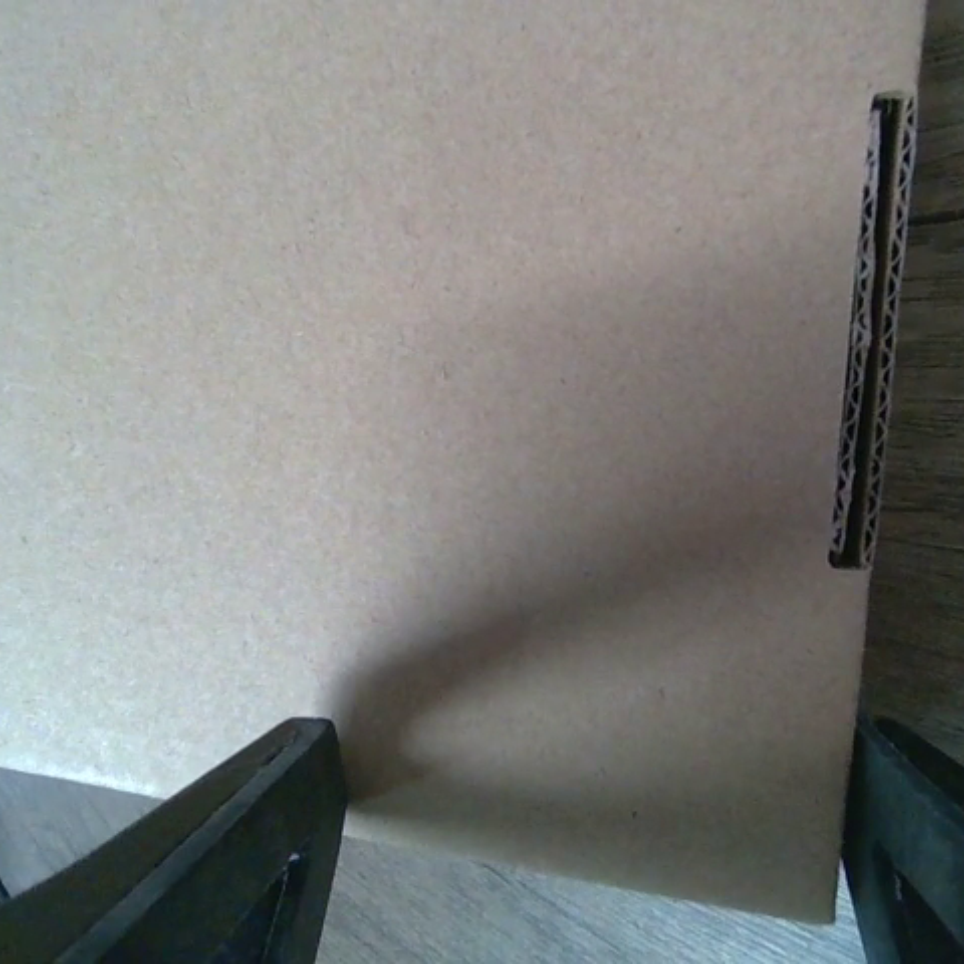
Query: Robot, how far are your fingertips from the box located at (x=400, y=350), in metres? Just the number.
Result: 0.055
